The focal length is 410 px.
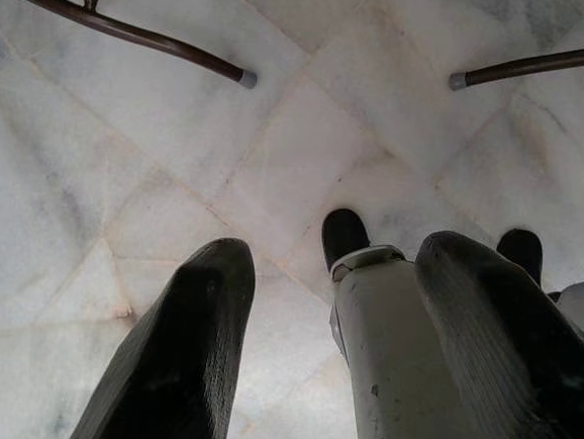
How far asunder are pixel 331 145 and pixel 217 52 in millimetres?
233

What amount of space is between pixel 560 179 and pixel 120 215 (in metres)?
0.701

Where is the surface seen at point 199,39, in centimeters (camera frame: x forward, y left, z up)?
(65.5, 14.6, 28.5)

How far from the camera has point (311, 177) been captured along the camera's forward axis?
649mm

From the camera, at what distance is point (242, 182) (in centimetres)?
65.5

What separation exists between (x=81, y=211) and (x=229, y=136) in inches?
10.70

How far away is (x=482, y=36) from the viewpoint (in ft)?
2.059

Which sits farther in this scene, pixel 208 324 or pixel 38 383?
pixel 38 383

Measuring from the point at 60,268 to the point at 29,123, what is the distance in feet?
0.787

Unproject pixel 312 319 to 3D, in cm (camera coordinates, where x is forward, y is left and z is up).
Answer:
(65.3, -3.3, -15.8)

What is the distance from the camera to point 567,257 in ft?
2.061

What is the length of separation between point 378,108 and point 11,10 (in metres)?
0.613

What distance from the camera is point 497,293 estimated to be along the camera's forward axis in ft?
0.226

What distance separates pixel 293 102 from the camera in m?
0.647

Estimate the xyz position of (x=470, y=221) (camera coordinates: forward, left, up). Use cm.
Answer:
(63.6, -28.1, -0.2)

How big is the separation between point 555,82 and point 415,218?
0.304 metres

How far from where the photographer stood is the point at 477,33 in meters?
0.628

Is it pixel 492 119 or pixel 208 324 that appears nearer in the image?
pixel 208 324

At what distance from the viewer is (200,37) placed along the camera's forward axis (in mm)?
655

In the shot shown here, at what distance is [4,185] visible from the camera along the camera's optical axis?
2.240 ft

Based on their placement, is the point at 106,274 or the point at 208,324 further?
the point at 106,274
